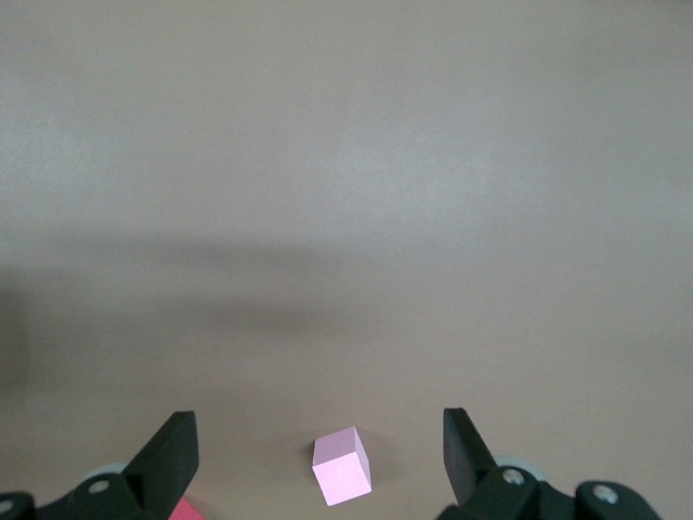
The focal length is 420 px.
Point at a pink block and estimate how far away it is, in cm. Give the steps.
Location: (340, 460)
Opposite edges: (329, 434), (352, 497)
Size in pixels = √((352 - 329)² + (497 - 434)²) = 67 px
Real size ≈ 8.3 cm
Distance = focal length · real size / size in pixels = 420 · 8.3 / 67 = 52.0 cm
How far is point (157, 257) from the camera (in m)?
0.550
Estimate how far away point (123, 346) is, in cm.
56.5
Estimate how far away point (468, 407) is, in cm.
58.7
